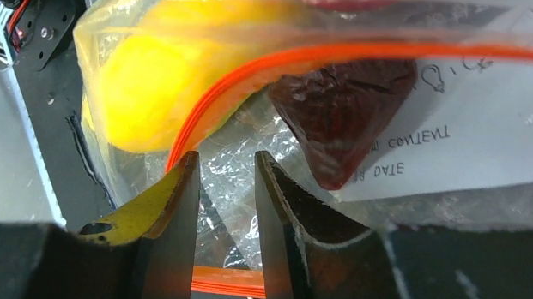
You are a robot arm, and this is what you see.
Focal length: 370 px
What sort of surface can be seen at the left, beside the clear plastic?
A dark, nearly black surface

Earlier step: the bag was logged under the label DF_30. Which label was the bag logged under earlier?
The bag was logged under the label DF_30.

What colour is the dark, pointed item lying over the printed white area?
It is a dark reddish brown.

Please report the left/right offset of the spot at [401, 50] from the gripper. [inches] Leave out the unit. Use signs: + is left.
-3

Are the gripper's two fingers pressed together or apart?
The two fingers are apart, with a gap between them.

